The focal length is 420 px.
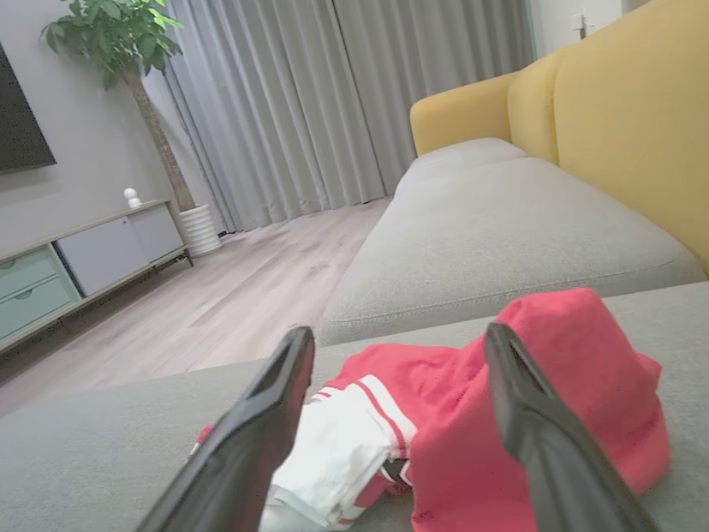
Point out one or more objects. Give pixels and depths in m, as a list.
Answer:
- garment (590, 365): 0.181 m

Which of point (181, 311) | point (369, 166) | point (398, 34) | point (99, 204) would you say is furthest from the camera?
point (369, 166)

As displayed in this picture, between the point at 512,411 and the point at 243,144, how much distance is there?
409.1 centimetres

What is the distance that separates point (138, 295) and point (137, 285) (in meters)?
0.37

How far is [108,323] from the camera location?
2.33 meters

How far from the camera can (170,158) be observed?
3333mm

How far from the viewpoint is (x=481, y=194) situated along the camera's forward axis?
96.7 centimetres

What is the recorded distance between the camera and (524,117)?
1.91 meters

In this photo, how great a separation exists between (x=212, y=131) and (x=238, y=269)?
1798mm

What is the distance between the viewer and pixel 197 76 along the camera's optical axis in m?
3.79

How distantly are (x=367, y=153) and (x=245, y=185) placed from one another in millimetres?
1170

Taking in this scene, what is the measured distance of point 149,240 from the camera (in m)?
2.79

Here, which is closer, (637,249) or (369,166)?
(637,249)

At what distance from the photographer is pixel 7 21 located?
2628 millimetres

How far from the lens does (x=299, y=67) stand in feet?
11.77

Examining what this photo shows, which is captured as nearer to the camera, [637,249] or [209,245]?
[637,249]

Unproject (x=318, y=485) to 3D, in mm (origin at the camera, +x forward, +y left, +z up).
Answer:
(194, 17, -104)

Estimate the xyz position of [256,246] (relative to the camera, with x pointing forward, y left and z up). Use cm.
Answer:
(321.8, 71.4, 13.7)
